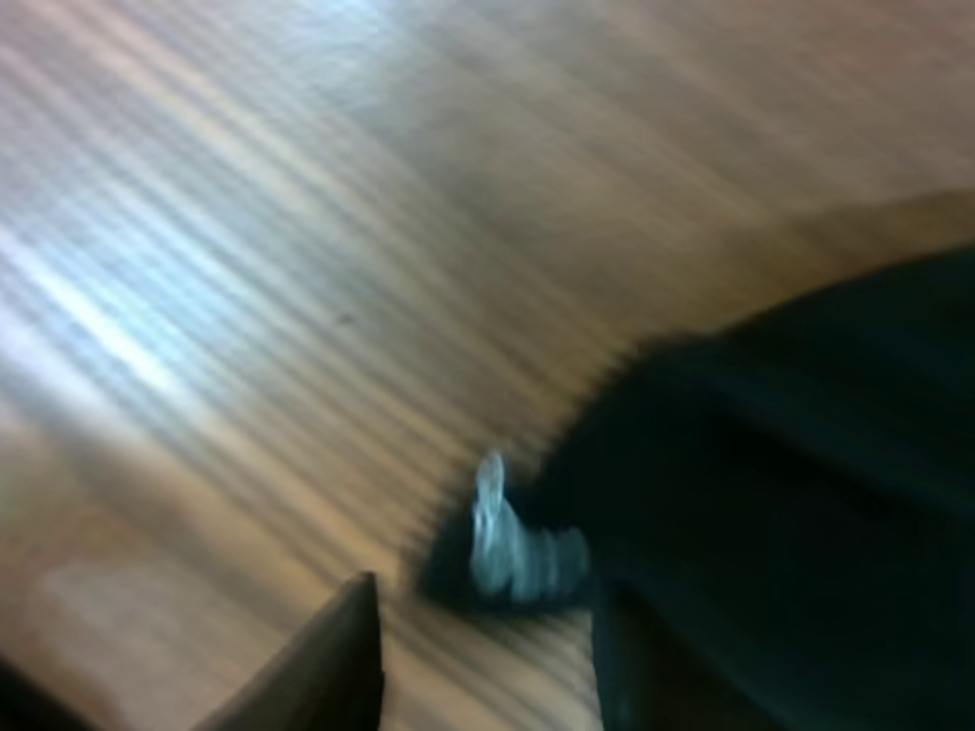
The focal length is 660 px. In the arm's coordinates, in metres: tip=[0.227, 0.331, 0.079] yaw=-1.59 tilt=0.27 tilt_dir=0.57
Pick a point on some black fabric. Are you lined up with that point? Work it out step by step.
Black fabric: at (854, 478)
Spot straight below the gripper: (552, 427)
Gap right in the image ≈ 0.074 m
Gap up in the image ≈ -0.005 m
Image right, in the arm's axes = (cos(yaw), sin(yaw)) = (cos(-1.59), sin(-1.59)) = (-0.019, -1.000)
Image up, in the arm's axes = (-sin(yaw), cos(yaw)) = (1.000, -0.019)
Move = gap right * image right + gap up * image up = 0.074 * (-0.019, -1.000) + (-0.005) * (1.000, -0.019) = (-0.006, -0.074) m
New position = tip + move = (0.227, 0.331) + (-0.006, -0.074) = (0.221, 0.257) m
Distance to move = sqrt((-0.006)^2 + (-0.074)^2) = 0.074 m
Lined up (within 0.02 m)? 0.074 >= 0.02, so no
